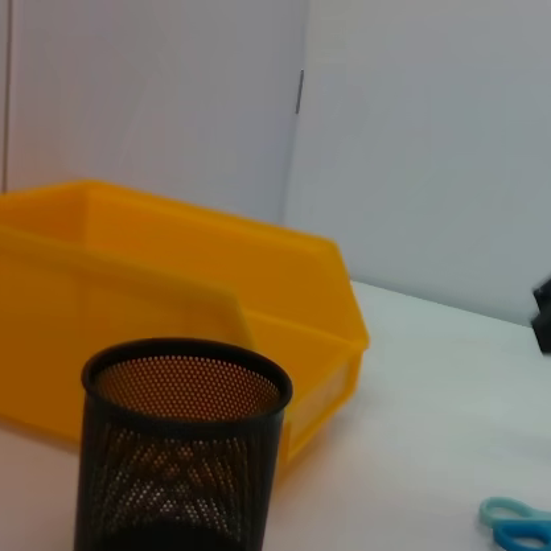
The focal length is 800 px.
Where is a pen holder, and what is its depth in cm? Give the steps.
Pixel: (173, 484)
Endpoints: (78, 482), (270, 492)
Span in pixels = √((270 − 78)² + (492 − 482)²) = 192 px
Actual span ≈ 7.6 cm
Depth = focal length × actual span / span in pixels = 800 × 7.6 / 192 = 31.7 cm
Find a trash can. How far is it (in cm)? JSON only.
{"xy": [153, 319], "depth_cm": 41.1}
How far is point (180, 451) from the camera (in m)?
0.299
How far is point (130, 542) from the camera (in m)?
0.313
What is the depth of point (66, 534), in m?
0.383
